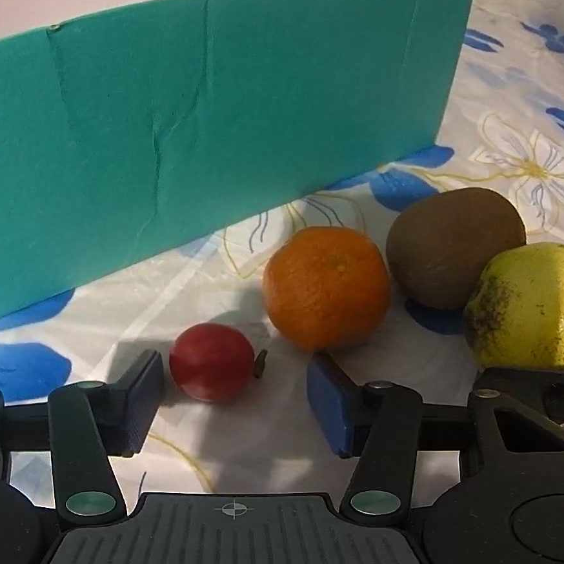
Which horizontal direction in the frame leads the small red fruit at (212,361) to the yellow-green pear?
Right.
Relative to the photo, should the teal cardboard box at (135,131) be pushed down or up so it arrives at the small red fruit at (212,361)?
Down.
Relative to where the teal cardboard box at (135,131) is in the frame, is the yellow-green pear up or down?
Down.
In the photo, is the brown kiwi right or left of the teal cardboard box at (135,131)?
Right.
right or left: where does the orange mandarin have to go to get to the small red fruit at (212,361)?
Left.
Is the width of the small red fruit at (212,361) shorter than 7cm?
Yes.
